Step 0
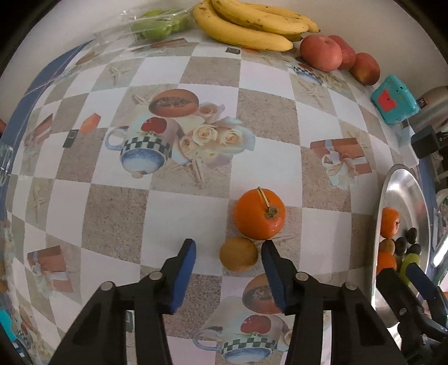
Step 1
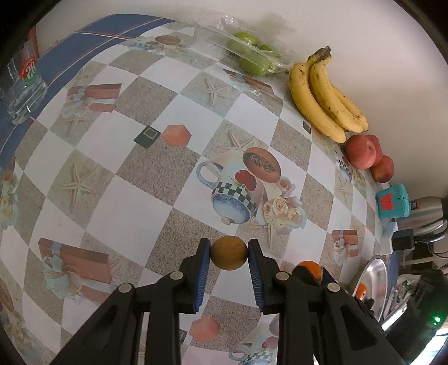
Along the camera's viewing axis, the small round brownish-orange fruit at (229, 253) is 4.4 in out.
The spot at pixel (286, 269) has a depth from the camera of 7.0 in.
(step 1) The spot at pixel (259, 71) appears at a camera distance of 8.8 in.
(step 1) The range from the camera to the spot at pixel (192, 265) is 3.5 in.
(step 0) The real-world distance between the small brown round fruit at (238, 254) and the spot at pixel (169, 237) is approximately 2.1 in.
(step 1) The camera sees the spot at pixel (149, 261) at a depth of 5.2 in.
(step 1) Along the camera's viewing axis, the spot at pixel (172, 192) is 6.1 in out.
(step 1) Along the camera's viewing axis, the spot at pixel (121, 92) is 6.0 in out.
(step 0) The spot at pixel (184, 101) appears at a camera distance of 5.9 in.
